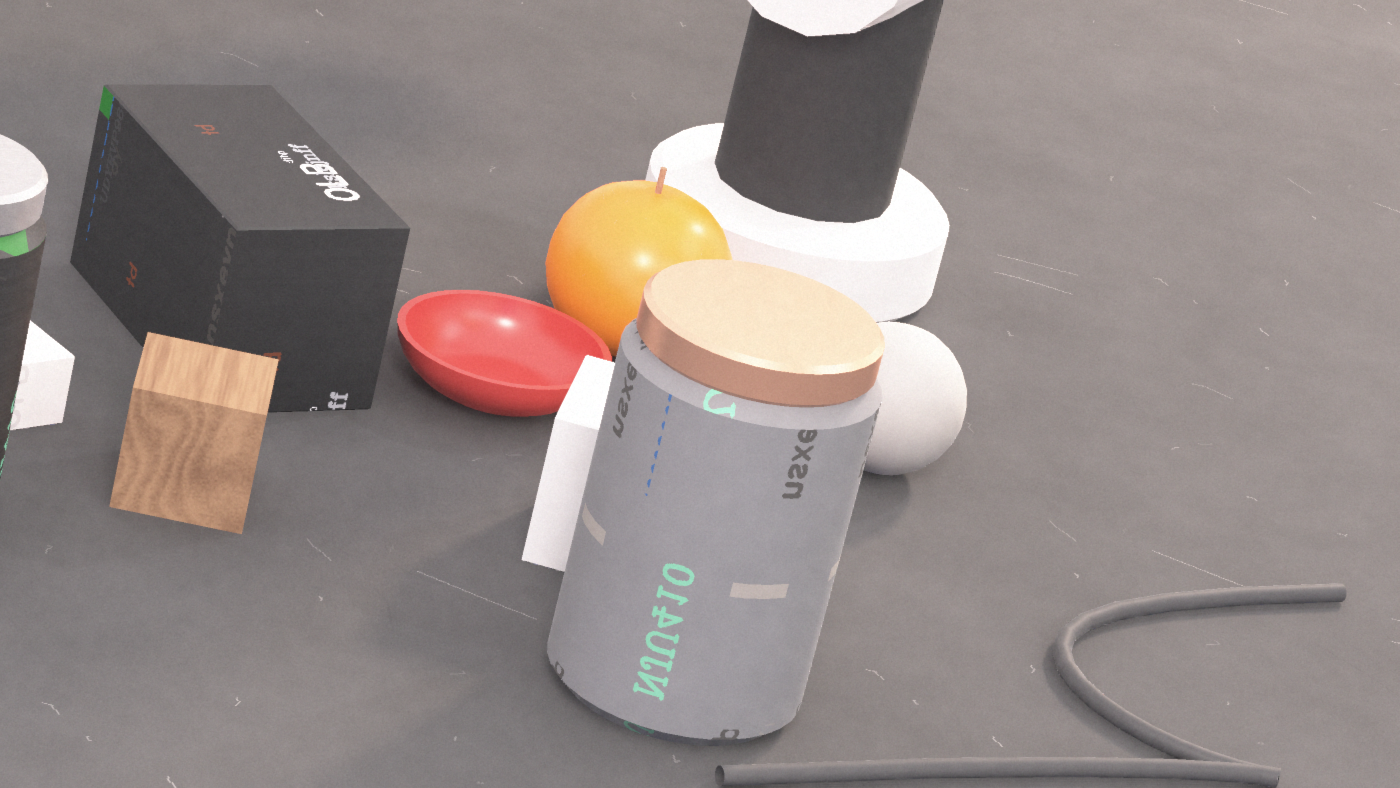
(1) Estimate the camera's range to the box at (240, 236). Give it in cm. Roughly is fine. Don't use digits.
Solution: one hundred seventy-eight centimetres
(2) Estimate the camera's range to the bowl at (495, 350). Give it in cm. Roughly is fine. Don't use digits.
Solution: one hundred ninety centimetres
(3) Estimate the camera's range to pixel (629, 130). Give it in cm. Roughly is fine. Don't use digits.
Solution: two hundred fifteen centimetres
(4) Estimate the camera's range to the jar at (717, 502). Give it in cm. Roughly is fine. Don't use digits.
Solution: one hundred sixty-three centimetres
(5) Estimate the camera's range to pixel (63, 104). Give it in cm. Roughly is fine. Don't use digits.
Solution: two hundred four centimetres
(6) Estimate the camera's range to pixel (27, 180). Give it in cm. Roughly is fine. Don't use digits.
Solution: one hundred sixty-four centimetres
